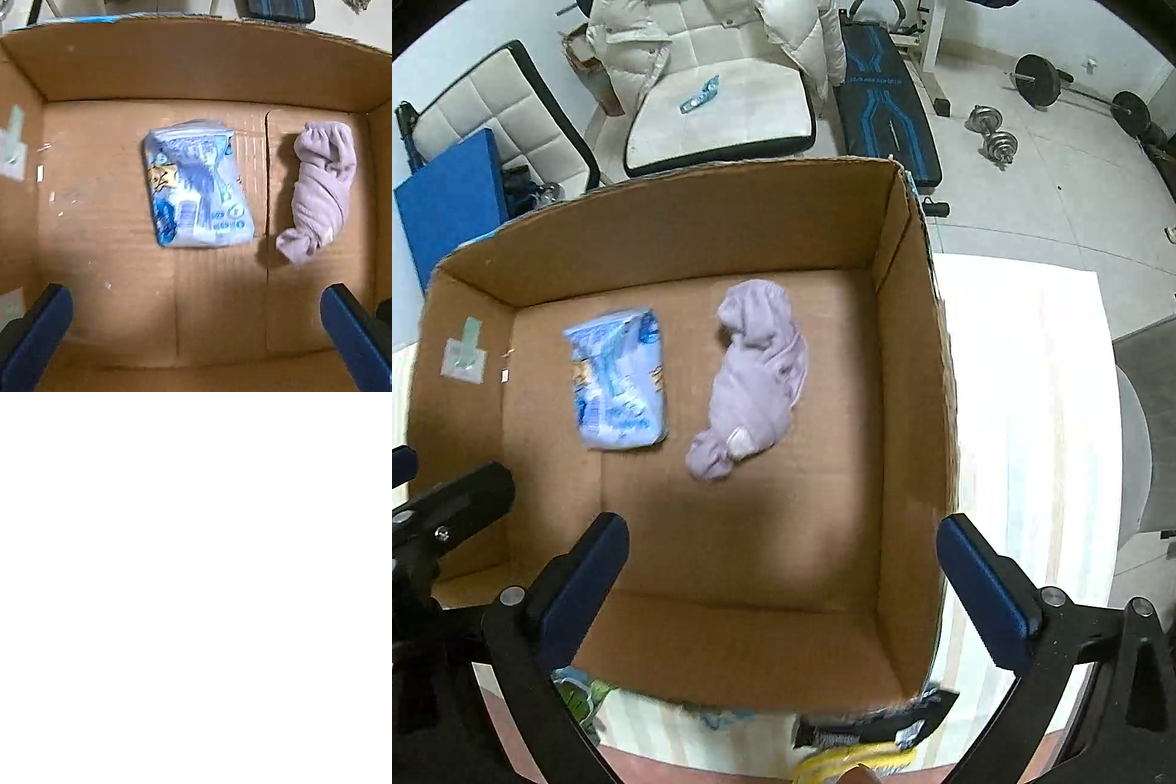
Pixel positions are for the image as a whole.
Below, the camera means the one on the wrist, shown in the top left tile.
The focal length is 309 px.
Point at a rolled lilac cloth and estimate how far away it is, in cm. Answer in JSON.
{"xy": [322, 189], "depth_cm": 20.6}
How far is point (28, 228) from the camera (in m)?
0.208
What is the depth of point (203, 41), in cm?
16.8
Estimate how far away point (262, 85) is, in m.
0.221
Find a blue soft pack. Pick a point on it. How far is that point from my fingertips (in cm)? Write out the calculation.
Where the fingertips would meet: at (201, 270), depth ≈ 13.1 cm
Blue soft pack: at (197, 190), depth ≈ 21.1 cm
Ahead = object depth − fingertip depth = 21.1 − 13.1 = 8.0 cm
Right of the fingertips ≈ -0.3 cm
Down from the fingertips ≈ -3.5 cm
Distance = √(ahead² + right² + down²) = √(8.0² + (-0.3)² + (-3.5)²) = 8.7 cm
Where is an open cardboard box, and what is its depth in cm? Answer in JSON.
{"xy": [2, 207], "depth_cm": 16.8}
